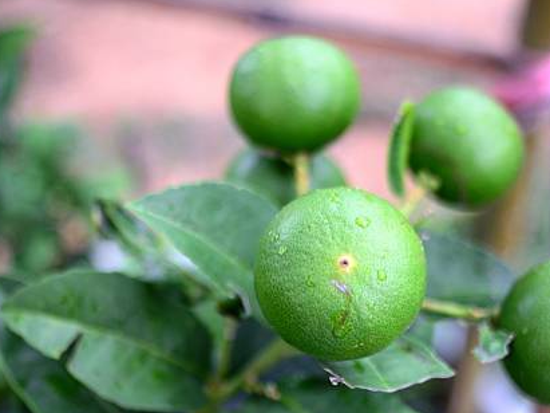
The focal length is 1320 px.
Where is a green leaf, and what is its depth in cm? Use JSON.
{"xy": [118, 338], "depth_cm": 37.0}
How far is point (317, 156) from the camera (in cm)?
40.2
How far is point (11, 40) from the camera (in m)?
0.576
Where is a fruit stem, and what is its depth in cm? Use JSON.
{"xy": [229, 392], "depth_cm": 38.0}
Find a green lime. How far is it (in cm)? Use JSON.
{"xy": [340, 274], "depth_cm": 30.3}
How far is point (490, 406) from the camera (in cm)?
58.8
